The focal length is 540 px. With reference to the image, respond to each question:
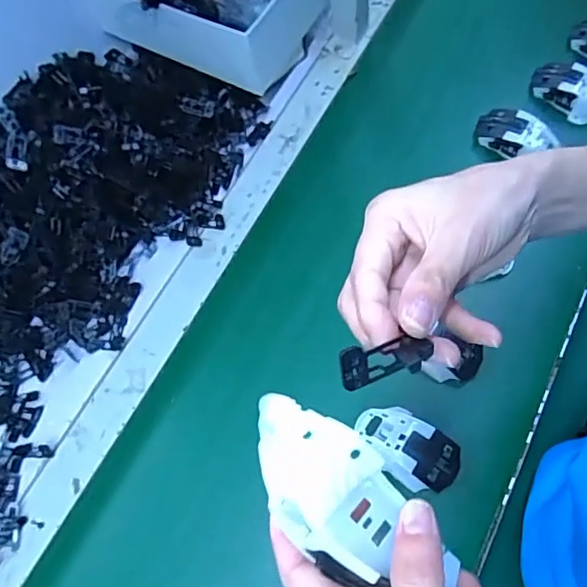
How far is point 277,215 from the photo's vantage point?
28.40 inches

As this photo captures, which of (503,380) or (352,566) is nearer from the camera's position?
(352,566)

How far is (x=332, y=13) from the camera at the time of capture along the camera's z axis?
804 millimetres

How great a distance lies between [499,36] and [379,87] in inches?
9.38

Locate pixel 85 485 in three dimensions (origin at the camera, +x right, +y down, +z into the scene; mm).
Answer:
(-212, 202, 584)

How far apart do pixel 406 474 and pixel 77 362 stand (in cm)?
38.6

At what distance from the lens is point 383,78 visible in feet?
2.605

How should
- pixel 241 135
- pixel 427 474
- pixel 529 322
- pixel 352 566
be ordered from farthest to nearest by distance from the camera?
pixel 241 135 > pixel 529 322 > pixel 427 474 > pixel 352 566

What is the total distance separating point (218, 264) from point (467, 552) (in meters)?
0.433

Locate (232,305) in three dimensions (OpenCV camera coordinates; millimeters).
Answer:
(-69, 18, 674)

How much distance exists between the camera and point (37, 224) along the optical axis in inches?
26.19

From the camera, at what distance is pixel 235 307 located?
0.675 m

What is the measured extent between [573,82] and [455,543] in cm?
59.1

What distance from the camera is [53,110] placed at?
69.1 cm

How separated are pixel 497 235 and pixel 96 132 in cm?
54.7

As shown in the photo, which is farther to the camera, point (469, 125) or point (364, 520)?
point (469, 125)

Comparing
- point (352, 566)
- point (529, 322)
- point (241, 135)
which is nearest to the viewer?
point (352, 566)

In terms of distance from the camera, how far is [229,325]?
2.189 feet

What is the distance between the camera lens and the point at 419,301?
0.221 meters

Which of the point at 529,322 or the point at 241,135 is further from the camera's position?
the point at 241,135

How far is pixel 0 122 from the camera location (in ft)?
2.259

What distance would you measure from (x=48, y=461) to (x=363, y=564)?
50.4cm

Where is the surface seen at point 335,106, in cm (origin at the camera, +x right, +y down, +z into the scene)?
(6.3, -25.0, 77.0)
